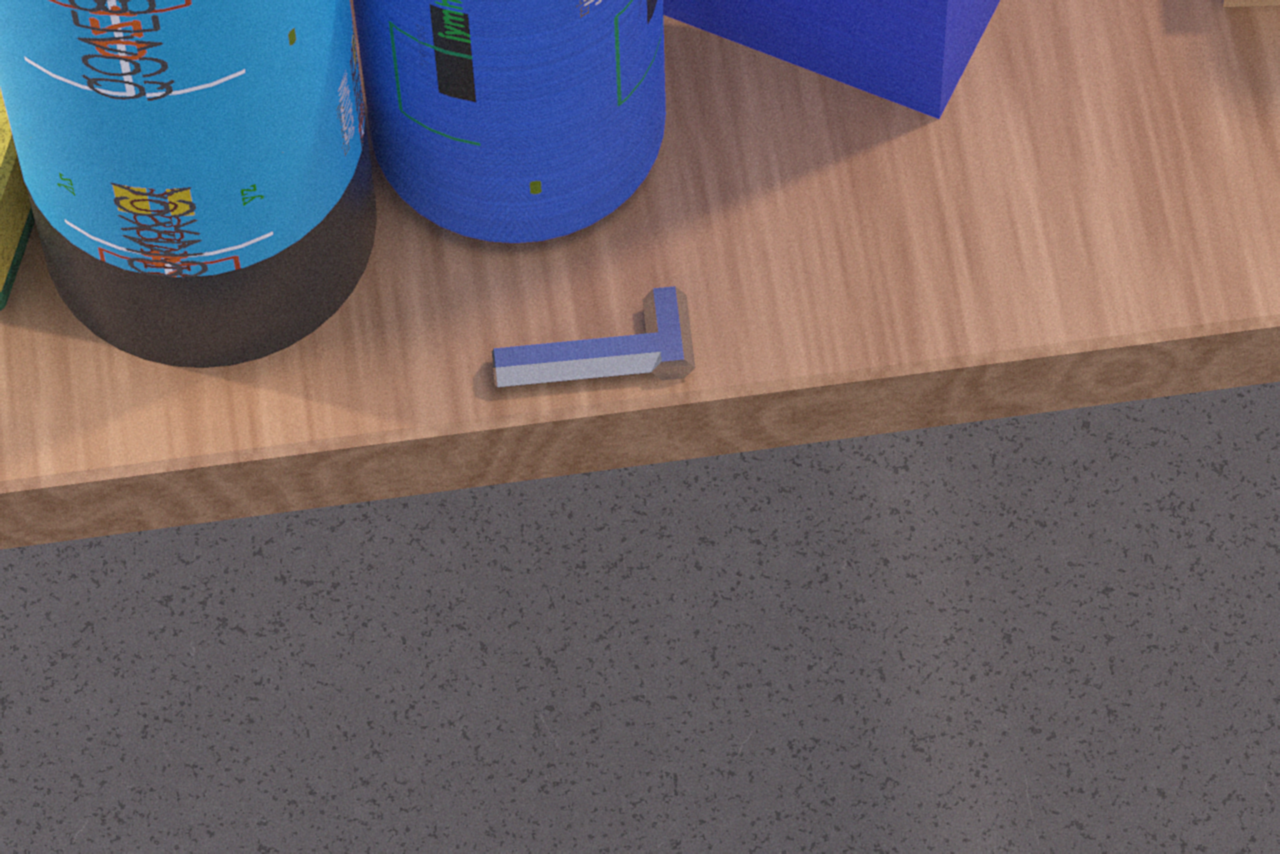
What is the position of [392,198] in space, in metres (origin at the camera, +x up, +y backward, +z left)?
(0.052, -1.049, 0.056)

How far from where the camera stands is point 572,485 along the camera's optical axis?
6.053ft

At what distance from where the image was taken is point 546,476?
1045 mm

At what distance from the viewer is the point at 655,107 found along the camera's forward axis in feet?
3.372

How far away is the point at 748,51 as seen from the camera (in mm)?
1067

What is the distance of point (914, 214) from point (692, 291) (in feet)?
0.177

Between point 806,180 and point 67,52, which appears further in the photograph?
point 806,180

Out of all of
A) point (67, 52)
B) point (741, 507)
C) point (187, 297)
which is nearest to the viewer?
point (67, 52)

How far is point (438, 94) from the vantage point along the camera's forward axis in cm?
98.8

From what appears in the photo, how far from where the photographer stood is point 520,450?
103.3cm

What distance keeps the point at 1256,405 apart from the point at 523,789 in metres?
0.336

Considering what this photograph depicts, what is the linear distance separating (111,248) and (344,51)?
68mm

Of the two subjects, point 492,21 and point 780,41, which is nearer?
point 492,21

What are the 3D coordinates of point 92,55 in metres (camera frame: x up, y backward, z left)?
(0.074, -0.920, 0.109)

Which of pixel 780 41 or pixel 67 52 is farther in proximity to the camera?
pixel 780 41

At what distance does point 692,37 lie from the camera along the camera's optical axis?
42.08 inches

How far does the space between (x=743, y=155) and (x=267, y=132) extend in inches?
5.50

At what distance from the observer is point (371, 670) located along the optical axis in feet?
5.929

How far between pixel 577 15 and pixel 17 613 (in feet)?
2.965

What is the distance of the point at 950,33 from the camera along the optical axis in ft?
3.383

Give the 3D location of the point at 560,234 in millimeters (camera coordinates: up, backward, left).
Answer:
(43, -1036, 18)

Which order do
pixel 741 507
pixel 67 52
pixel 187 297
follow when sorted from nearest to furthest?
pixel 67 52 → pixel 187 297 → pixel 741 507

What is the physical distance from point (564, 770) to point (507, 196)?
2.586 ft
